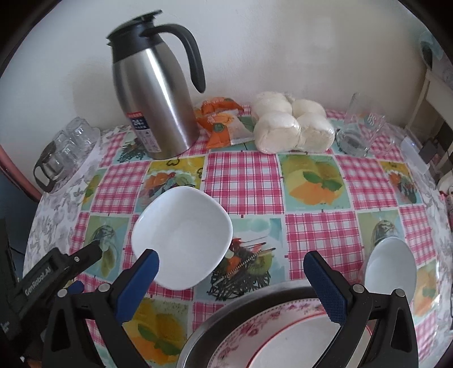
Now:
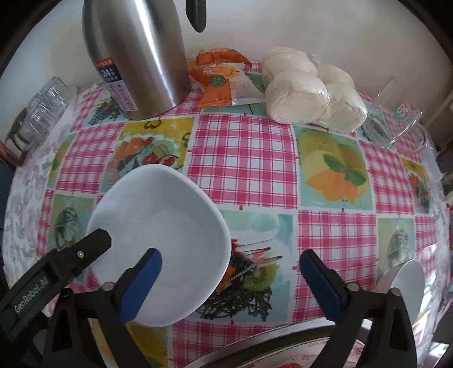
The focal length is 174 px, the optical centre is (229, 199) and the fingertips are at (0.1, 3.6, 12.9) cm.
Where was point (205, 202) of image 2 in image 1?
[220, 210]
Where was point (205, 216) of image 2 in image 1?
[218, 220]
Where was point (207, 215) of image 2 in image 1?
[221, 220]
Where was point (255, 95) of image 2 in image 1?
[247, 135]
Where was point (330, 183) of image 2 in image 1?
[309, 192]
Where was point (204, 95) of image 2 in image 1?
[210, 139]
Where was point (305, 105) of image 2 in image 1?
[283, 137]
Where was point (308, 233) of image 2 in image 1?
[295, 230]
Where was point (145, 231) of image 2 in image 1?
[172, 238]
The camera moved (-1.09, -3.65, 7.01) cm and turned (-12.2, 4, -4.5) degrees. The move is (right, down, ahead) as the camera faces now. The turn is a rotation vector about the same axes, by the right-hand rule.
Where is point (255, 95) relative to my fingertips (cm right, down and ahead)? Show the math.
Match in image 1: (247, 135)
Lens distortion: too large to triangulate
Estimated depth ~ 19.8 cm
Right of the camera ~ 3.4 cm
Down from the camera ~ -13.7 cm
From the fingertips = (right, down, depth) - fingertips = (3.4, -13.7, 19.8) - (0.1, 3.6, 12.9) = (3.3, -17.3, 6.9) cm
Would closing now pinch that exact spot? no
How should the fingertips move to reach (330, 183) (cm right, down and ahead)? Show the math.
Match in image 1: (309, 192)
Lens distortion: too large to triangulate
Estimated depth ~ 18.3 cm
Right of the camera ~ 12.0 cm
Down from the camera ~ -1.9 cm
From the fingertips = (right, down, depth) - fingertips = (12.0, -1.9, 18.3) - (0.1, 3.6, 12.9) = (11.9, -5.5, 5.4) cm
Would closing now pinch that exact spot? no
